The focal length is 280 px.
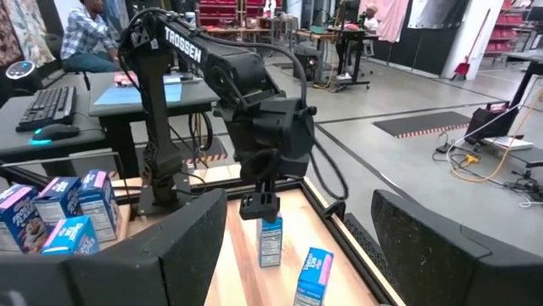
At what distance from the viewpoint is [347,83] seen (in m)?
4.856

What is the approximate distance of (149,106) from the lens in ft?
1.837

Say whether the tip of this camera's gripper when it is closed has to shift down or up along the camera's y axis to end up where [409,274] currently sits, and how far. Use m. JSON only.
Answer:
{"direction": "down", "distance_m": 0.018}

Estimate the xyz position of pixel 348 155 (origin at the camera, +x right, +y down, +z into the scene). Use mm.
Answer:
(719, 21, 2693)

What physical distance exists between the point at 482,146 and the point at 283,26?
4.169 m

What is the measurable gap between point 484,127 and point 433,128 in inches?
24.56

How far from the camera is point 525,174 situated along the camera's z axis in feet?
7.871

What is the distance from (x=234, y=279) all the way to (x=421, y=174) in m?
2.365

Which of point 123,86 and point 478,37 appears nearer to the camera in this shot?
point 123,86

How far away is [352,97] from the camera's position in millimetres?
4378

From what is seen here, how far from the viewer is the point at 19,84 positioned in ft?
4.326

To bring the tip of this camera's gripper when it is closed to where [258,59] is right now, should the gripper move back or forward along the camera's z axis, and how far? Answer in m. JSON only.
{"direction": "forward", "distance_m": 0.268}

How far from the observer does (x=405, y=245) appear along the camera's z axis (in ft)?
0.279

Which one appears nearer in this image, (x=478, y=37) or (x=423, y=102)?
(x=423, y=102)

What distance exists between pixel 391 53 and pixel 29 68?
6.156 m

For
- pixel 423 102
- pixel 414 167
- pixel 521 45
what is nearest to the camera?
pixel 414 167

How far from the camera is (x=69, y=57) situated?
2.852 meters

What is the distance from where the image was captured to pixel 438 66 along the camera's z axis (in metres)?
5.328

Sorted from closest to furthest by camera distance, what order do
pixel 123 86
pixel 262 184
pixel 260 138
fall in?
pixel 260 138 < pixel 262 184 < pixel 123 86

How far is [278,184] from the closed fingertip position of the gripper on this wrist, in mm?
674

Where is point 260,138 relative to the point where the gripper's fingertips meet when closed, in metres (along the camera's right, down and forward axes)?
(-0.031, -0.040, 0.260)

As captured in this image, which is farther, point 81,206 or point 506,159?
point 506,159

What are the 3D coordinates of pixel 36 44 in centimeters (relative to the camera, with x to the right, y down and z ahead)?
(-345.1, -157.9, 391.8)

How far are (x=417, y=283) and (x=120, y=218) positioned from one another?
24.86 inches

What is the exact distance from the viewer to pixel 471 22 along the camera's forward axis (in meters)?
4.781

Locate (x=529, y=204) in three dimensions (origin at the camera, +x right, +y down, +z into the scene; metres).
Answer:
(1.968, 0.391, 2.099)

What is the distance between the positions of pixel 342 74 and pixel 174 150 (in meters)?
4.678
